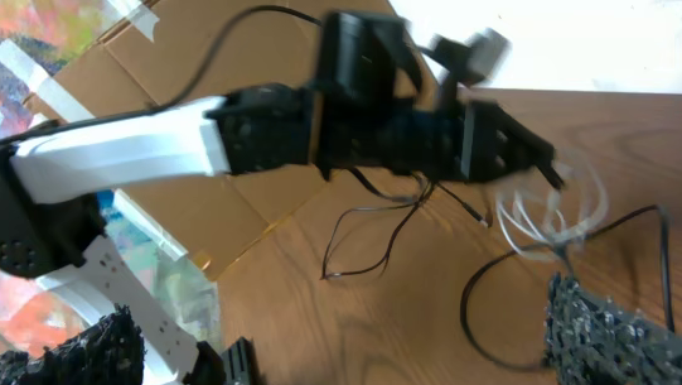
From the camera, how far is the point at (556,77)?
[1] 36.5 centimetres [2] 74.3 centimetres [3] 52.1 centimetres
2
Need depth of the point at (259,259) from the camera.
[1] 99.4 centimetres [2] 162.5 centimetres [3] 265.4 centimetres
1
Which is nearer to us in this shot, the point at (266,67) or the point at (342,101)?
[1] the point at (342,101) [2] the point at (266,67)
1
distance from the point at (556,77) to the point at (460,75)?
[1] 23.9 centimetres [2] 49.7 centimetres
2
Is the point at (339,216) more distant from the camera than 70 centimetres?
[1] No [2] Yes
2
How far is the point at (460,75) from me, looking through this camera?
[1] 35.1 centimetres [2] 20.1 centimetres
1
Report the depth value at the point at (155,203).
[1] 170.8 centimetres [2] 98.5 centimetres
2
